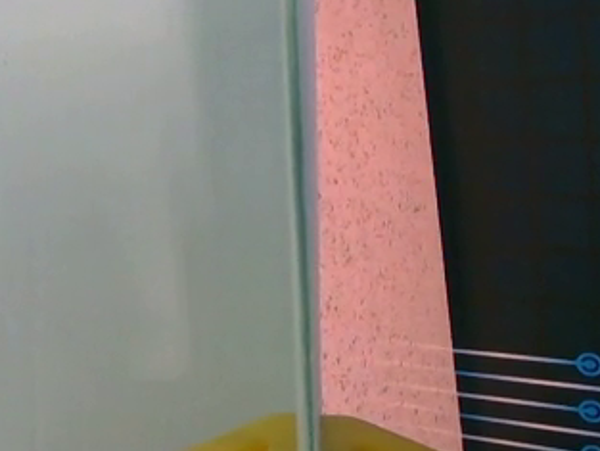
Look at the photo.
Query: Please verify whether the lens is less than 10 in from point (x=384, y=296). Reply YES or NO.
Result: NO
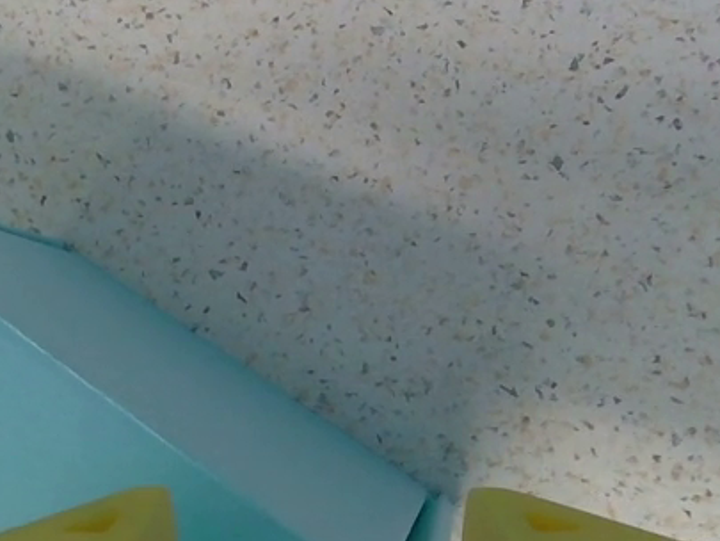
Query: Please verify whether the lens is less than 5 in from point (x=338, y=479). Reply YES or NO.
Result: NO
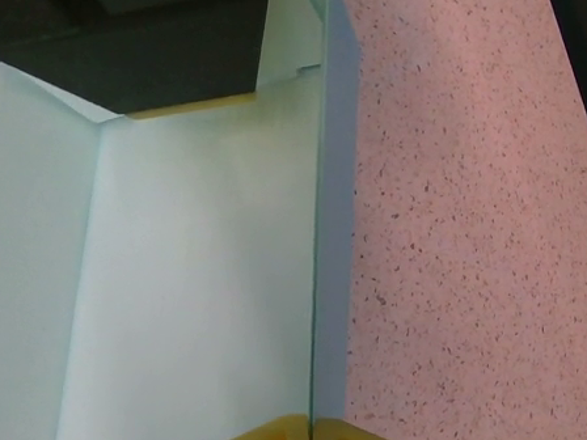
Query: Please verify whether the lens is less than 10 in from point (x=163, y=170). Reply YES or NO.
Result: YES
